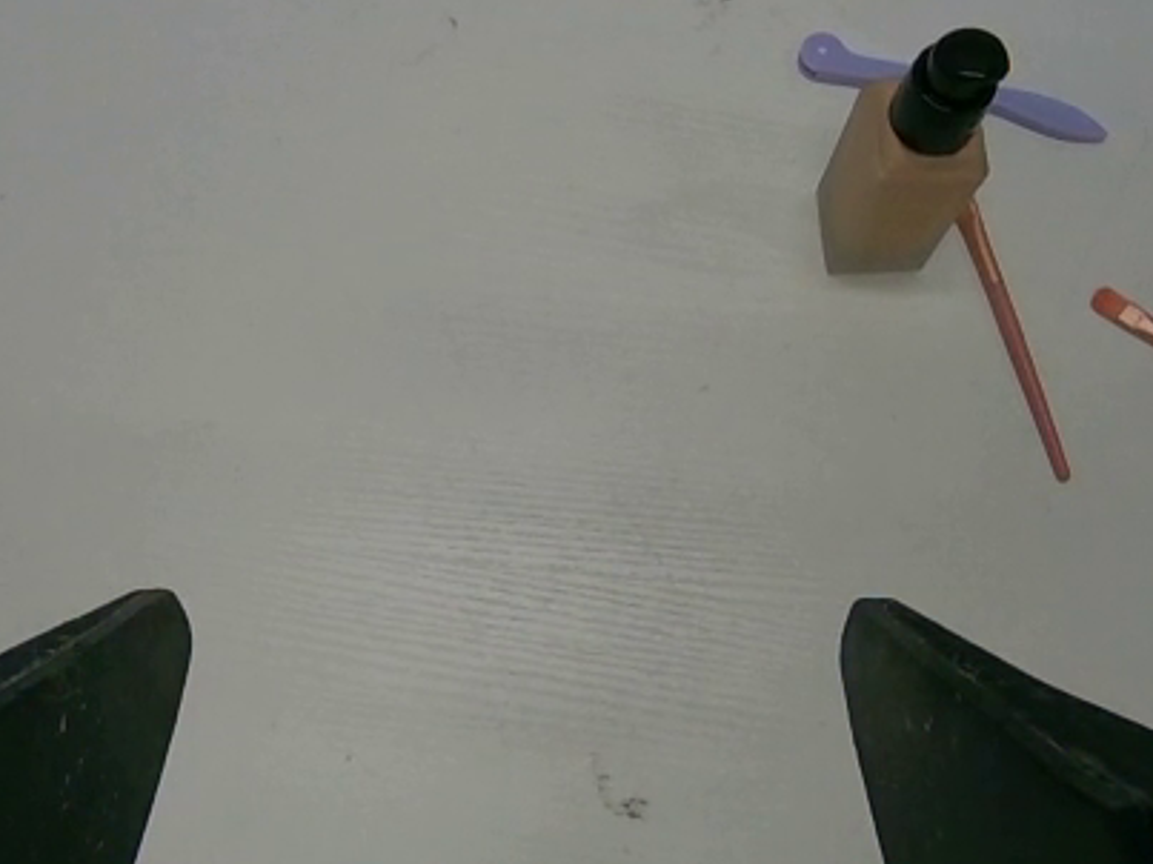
which is smaller irl, the dark cap at 939,107 or the tan bottle at 905,170 dark cap
Should the tan bottle at 905,170 be slid right or left to be centred horizontally, assuming the camera doesn't move? left
In which direction, left or right, would the dark cap at 939,107 need to slide to be horizontally centred in this wrist-camera image? left
